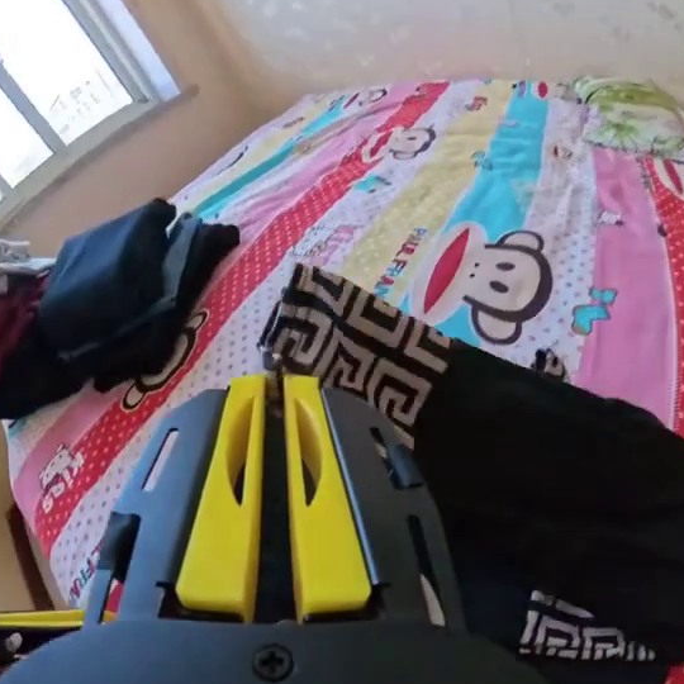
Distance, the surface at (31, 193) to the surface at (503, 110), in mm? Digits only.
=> 1501
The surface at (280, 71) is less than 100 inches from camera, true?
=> yep
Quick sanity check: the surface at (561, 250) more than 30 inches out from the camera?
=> nope
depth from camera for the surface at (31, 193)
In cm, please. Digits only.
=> 91.7
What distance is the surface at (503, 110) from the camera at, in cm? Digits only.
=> 73.1
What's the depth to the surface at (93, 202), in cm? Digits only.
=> 106.0
